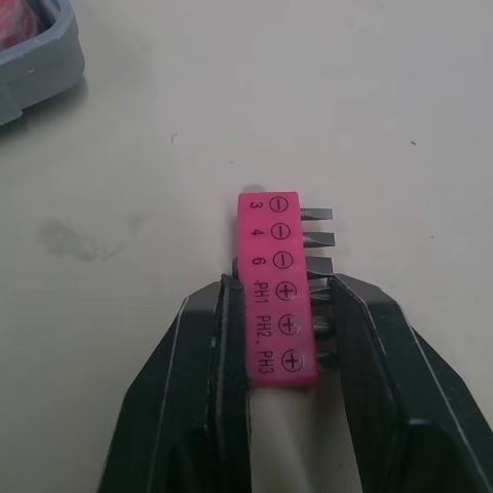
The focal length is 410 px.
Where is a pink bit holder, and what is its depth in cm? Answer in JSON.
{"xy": [275, 288], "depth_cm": 9.3}
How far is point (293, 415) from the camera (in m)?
0.092
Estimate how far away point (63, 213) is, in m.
0.118
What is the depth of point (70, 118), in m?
0.134
